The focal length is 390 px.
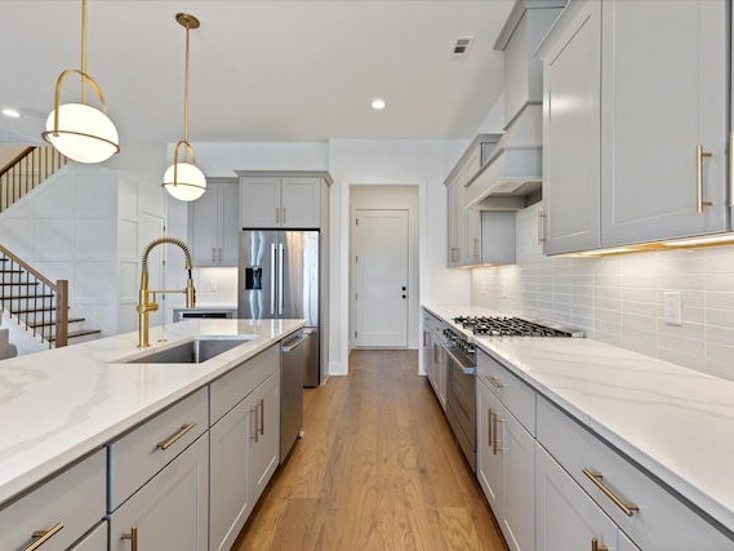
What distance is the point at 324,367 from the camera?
453cm

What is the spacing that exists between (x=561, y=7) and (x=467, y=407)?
2.36m

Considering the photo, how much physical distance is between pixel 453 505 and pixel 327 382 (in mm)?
2594

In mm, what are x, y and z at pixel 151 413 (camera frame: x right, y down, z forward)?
(-559, 359, 1037)

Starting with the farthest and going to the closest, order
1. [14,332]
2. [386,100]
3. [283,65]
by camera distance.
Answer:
[14,332], [386,100], [283,65]

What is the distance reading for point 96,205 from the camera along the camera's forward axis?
5.31m

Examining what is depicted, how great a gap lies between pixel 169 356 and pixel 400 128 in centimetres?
353

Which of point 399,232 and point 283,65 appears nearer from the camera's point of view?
point 283,65

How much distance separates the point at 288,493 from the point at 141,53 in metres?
3.35

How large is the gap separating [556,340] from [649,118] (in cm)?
116

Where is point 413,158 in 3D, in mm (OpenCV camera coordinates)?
(587, -1471, 4904)

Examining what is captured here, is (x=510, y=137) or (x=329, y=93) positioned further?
(x=329, y=93)

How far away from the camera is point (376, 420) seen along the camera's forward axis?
3.38m

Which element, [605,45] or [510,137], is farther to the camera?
[510,137]

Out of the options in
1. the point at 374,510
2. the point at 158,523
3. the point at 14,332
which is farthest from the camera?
the point at 14,332

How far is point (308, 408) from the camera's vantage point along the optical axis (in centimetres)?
370

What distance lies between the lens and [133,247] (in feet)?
18.2

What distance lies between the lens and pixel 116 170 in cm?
522

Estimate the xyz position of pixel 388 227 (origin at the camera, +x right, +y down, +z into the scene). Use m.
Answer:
(0.38, -0.80, 6.58)

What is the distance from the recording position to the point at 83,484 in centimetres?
84

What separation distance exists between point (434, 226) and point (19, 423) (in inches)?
173

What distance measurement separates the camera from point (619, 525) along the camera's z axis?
85 centimetres

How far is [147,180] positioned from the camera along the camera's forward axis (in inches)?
224
